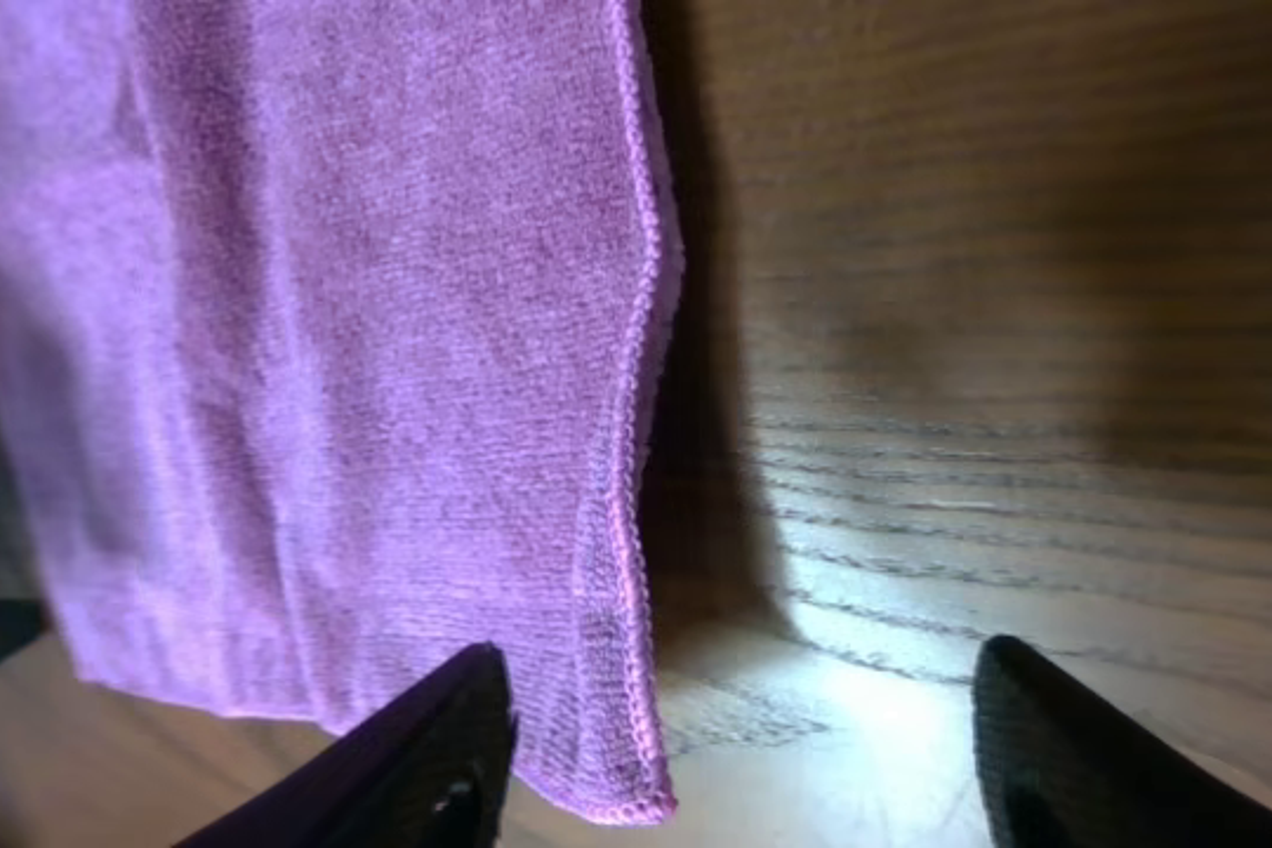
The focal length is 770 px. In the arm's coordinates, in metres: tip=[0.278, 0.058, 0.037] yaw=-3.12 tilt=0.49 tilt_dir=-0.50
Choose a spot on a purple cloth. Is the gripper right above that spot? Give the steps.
Purple cloth: pixel (330, 248)
Spot straight below the gripper: (849, 562)
Error right in the image ≈ -0.124 m
Error up in the image ≈ 0.058 m
Image right, in the arm's axes = (cos(yaw), sin(yaw)) = (cos(-3.12), sin(-3.12)) = (-1.000, -0.022)
Image up, in the arm's axes = (-sin(yaw), cos(yaw)) = (0.022, -1.000)
Move = error right × image right + error up × image up = -0.124 × (-1.000, -0.022) + 0.058 × (0.022, -1.000) = (0.125, -0.055) m
Goal = tip + move = (0.278, 0.058) + (0.125, -0.055) = (0.403, 0.003) m
Distance to move = √(0.125² + (-0.055)²) = 0.137 m
Lined up (within 0.02 m)? 0.137 ≥ 0.02, so no
